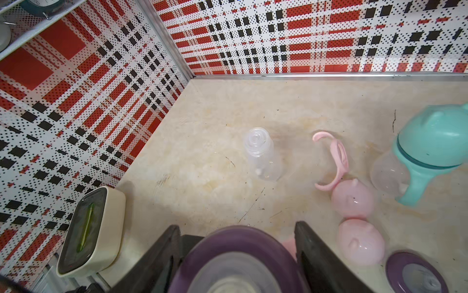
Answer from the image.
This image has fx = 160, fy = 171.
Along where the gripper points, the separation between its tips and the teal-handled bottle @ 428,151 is 0.125 m.
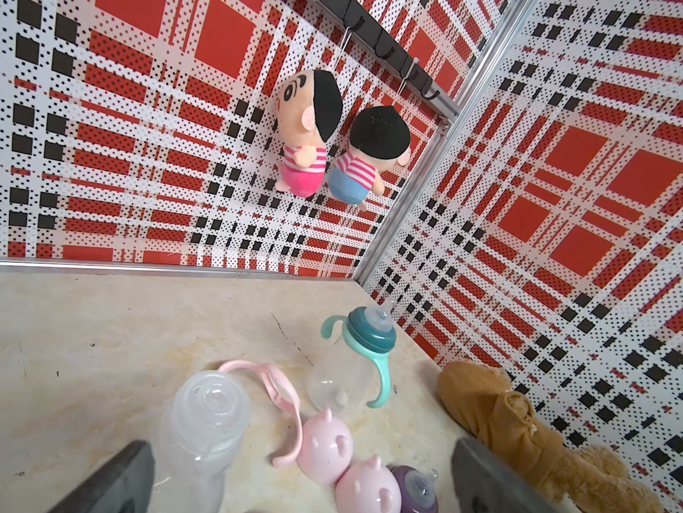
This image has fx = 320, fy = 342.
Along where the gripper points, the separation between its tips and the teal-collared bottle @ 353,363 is 0.257 m.
